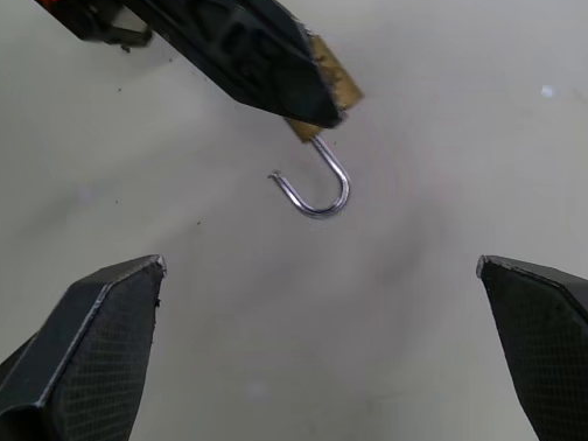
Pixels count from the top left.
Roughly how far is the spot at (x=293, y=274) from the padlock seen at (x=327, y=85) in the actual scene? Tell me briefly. ~59 mm
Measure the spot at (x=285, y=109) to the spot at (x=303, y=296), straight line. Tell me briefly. Looks like 57 mm.
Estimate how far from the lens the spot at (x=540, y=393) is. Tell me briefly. Around 79 mm.
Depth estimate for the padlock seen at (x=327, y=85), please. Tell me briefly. Its depth is about 122 mm.
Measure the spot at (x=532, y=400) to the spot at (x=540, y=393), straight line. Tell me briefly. My estimate is 4 mm.
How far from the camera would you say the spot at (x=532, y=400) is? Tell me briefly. The depth is 82 mm.
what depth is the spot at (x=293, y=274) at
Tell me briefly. The spot at (x=293, y=274) sits about 147 mm away.
